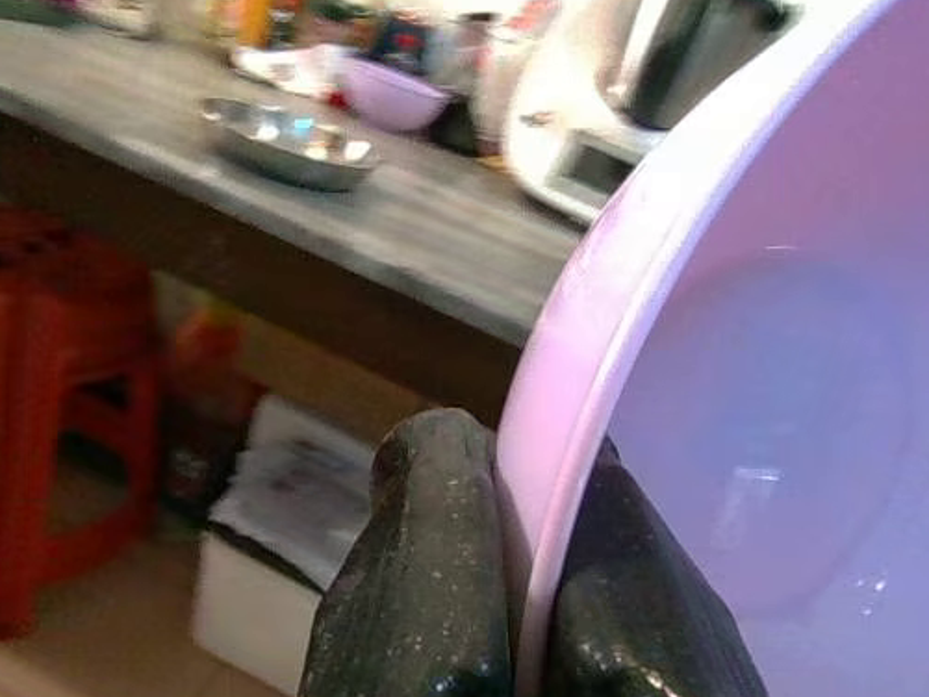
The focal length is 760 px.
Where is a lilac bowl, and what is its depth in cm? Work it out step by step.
Position in the image: (390, 99)
Endpoints: (344, 80), (435, 118)
Size in the image = √((435 − 344)² + (118 − 80)²) = 99 px
True size ≈ 12.7 cm
Distance = focal length × true size / size in the image = 760 × 12.7 / 99 = 97.5 cm
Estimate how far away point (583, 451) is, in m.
0.064
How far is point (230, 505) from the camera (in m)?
0.938
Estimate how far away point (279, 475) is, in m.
1.016
